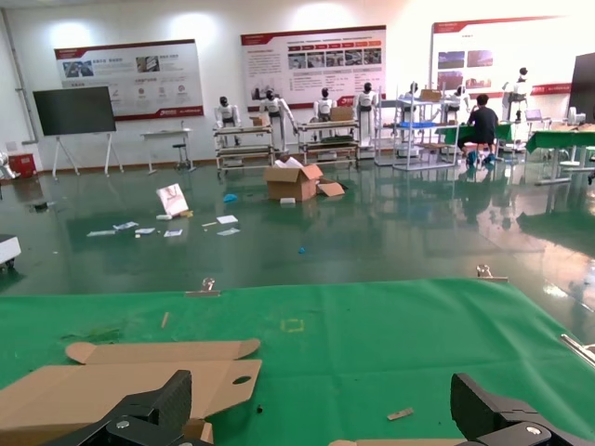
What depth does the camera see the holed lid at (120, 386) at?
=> Approximately 46.8 centimetres
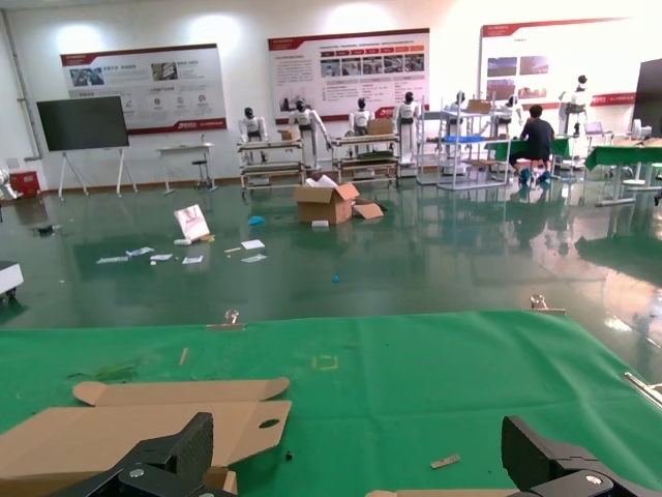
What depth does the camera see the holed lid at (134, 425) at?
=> Approximately 48.3 centimetres
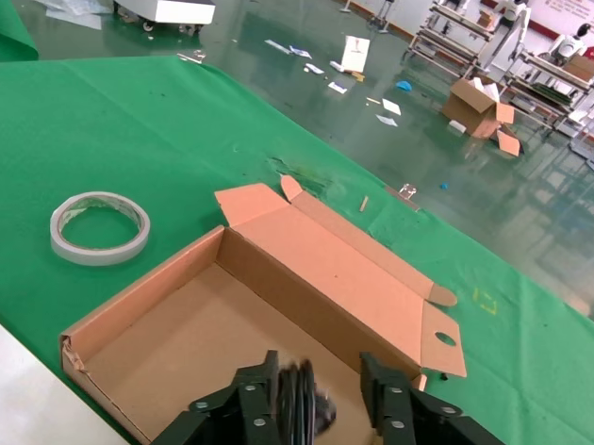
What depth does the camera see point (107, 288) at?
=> Approximately 33.8 centimetres
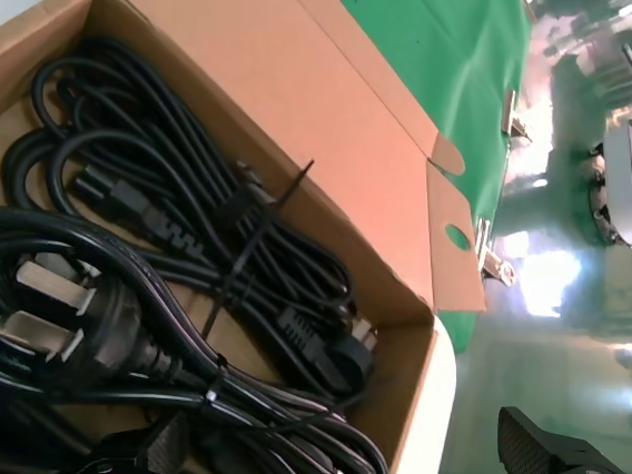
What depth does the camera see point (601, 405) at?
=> Approximately 254.1 centimetres
